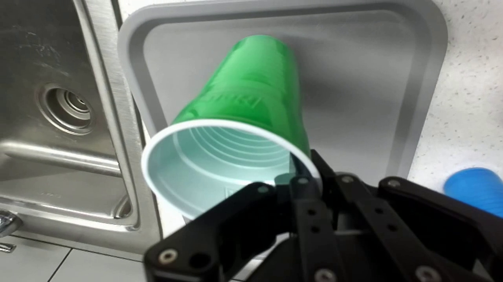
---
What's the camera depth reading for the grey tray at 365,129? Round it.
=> 32 cm, roughly.
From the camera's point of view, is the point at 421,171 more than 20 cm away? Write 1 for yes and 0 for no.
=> 1
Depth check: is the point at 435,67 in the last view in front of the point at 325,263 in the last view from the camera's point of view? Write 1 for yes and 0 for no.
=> 0
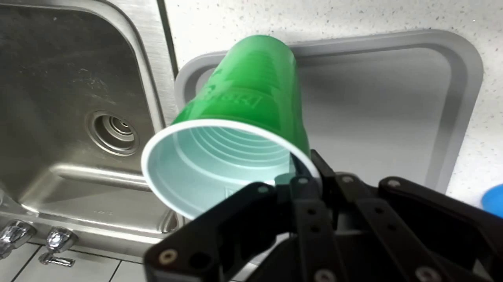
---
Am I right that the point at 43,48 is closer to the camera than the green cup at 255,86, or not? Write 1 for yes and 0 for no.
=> 0
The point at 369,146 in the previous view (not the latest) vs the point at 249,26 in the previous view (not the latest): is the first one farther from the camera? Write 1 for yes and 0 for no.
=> 1
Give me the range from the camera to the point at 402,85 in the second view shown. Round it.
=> 29 cm from the camera.
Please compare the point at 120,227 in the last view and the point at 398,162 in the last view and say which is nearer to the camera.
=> Looks like the point at 398,162 in the last view.
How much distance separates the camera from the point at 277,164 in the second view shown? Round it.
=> I'd say 20 cm.
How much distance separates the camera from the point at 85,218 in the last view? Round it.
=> Estimated at 59 cm.
